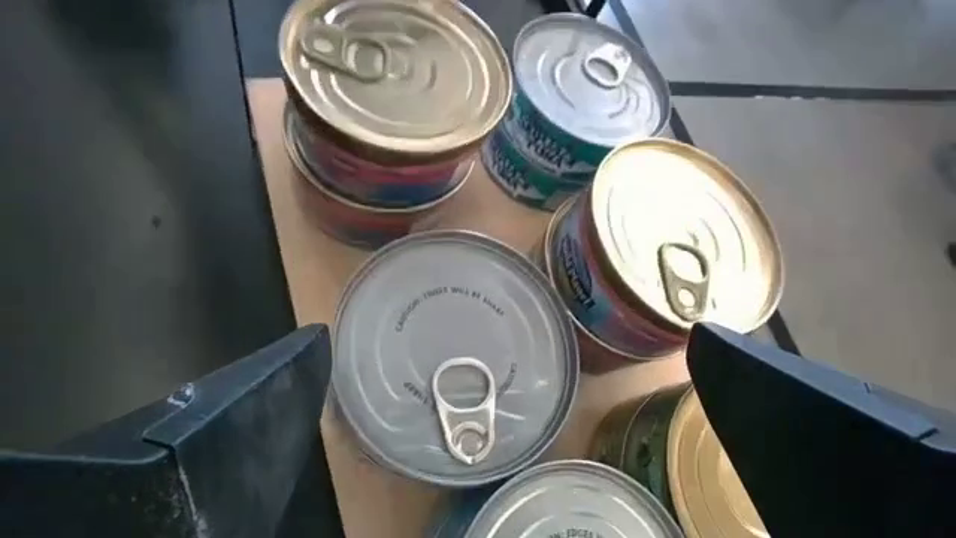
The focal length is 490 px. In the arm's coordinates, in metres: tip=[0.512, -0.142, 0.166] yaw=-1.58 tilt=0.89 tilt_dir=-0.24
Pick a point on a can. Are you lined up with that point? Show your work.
Can: at (456, 348)
Going straight down, the gripper lands at: (457, 409)
Offset right in the image ≈ -0.001 m
Offset up in the image ≈ 0.020 m
Image right, in the arm's axes = (cos(yaw), sin(yaw)) = (cos(-1.58), sin(-1.58)) = (-0.009, -1.000)
Image up, in the arm's axes = (-sin(yaw), cos(yaw)) = (1.000, -0.009)
Move = offset right × image right + offset up × image up = -0.001 × (-0.009, -1.000) + 0.020 × (1.000, -0.009) = (0.020, 0.001) m
New position = tip + move = (0.512, -0.142) + (0.020, 0.001) = (0.532, -0.141) m
Length of the move = √(0.020² + 0.001²) = 0.02002 m
Lined up (within 0.02 m)? 0.02002 ≥ 0.02, so no
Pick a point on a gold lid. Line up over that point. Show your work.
Gold lid: at (681, 223)
Going straight down, the gripper lands at: (457, 409)
Offset right in the image ≈ 0.085 m
Offset up in the image ≈ 0.073 m
Image right, in the arm's axes = (cos(yaw), sin(yaw)) = (cos(-1.58), sin(-1.58)) = (-0.009, -1.000)
Image up, in the arm's axes = (-sin(yaw), cos(yaw)) = (1.000, -0.009)
Move = offset right × image right + offset up × image up = 0.085 × (-0.009, -1.000) + 0.073 × (1.000, -0.009) = (0.072, -0.086) m
New position = tip + move = (0.512, -0.142) + (0.072, -0.086) = (0.584, -0.228) m
Length of the move = √(0.072² + (-0.086)²) = 0.112 m
Lined up already (within 0.02 m)? 0.112 ≥ 0.02, so no
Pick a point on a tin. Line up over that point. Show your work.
Tin: at (655, 441)
Going straight down, the gripper lands at: (457, 409)
Offset right in the image ≈ 0.079 m
Offset up in the image ≈ -0.006 m
Image right, in the arm's axes = (cos(yaw), sin(yaw)) = (cos(-1.58), sin(-1.58)) = (-0.009, -1.000)
Image up, in the arm's axes = (-sin(yaw), cos(yaw)) = (1.000, -0.009)
Move = offset right × image right + offset up × image up = 0.079 × (-0.009, -1.000) + (-0.006) × (1.000, -0.009) = (-0.007, -0.079) m
New position = tip + move = (0.512, -0.142) + (-0.007, -0.079) = (0.505, -0.221) m
Length of the move = √((-0.007)² + (-0.079)²) = 0.079 m
Lined up already (within 0.02 m)? 0.079 ≥ 0.02, so no
